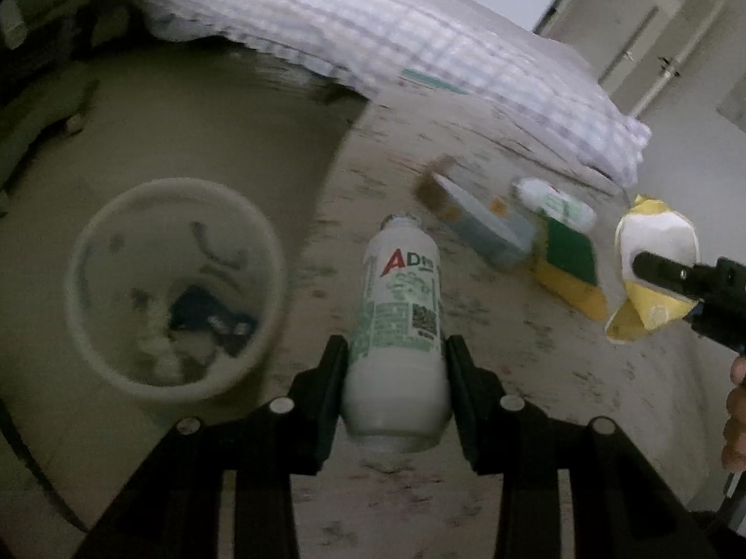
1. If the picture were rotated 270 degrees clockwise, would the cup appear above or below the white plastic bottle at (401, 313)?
above
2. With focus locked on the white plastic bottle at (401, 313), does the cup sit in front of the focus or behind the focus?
behind the focus
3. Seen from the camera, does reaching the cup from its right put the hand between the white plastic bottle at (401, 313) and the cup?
no
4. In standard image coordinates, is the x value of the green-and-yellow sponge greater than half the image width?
yes
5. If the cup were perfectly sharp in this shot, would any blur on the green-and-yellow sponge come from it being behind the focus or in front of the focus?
behind the focus
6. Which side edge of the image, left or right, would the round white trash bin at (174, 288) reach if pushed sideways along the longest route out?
right
